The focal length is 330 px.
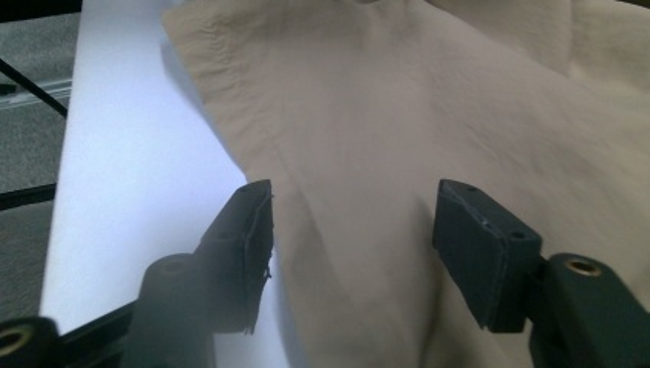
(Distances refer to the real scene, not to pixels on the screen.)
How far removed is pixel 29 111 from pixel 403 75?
4.535 ft

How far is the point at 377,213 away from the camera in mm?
119

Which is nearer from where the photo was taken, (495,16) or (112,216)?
(112,216)

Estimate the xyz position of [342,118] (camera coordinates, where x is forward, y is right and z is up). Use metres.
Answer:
(0.153, 0.009, 0.030)

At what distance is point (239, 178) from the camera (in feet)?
0.448

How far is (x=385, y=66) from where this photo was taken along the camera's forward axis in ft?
0.571

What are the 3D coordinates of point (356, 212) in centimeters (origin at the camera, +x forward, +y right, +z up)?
(11.9, 1.2, -1.0)

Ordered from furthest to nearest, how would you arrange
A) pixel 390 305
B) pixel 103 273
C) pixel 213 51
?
pixel 213 51 > pixel 103 273 > pixel 390 305

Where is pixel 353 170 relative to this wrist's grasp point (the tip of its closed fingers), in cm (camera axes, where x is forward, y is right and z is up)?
(1.9, 0.3, 1.4)

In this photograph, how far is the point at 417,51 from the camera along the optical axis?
179 millimetres

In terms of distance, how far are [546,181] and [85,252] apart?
0.178 m

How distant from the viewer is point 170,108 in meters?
0.163

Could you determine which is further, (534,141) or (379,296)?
(534,141)

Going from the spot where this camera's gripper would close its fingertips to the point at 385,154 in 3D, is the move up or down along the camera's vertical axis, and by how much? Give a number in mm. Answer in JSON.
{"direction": "up", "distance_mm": 21}

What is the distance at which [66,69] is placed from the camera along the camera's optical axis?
1210 mm

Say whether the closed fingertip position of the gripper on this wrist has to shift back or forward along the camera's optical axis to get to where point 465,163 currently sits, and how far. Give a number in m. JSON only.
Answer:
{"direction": "forward", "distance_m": 0.026}

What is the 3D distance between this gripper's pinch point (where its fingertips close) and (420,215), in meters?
0.026

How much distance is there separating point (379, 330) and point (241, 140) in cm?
9.4

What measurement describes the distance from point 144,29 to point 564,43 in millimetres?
244

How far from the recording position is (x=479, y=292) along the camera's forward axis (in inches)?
3.00

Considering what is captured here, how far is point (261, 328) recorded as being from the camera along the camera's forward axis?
115mm

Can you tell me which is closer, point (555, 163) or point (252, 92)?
point (555, 163)

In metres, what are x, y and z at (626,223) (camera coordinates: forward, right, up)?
(0.117, 0.107, -0.014)

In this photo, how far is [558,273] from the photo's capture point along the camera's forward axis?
0.061m

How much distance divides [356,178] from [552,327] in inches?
3.12

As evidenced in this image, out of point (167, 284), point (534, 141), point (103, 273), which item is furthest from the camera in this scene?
point (534, 141)

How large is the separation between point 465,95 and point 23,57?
1654 mm
